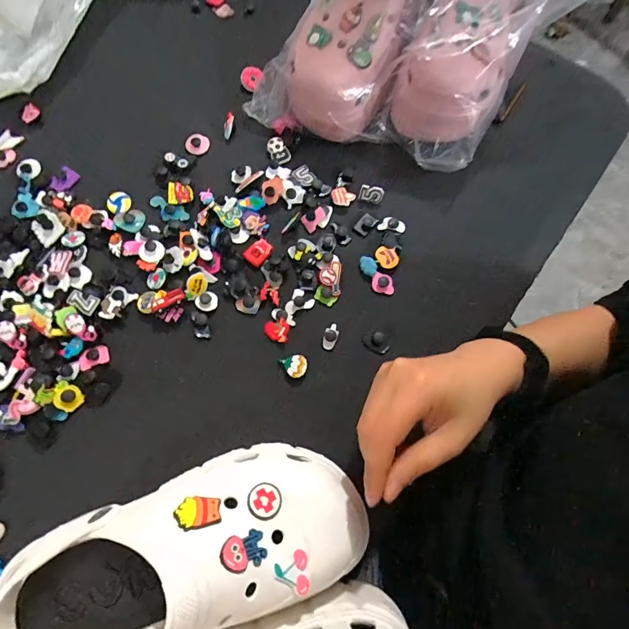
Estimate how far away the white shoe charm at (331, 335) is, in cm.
38.0
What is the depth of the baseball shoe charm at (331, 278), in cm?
39.9
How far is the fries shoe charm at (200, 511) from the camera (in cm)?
25.4
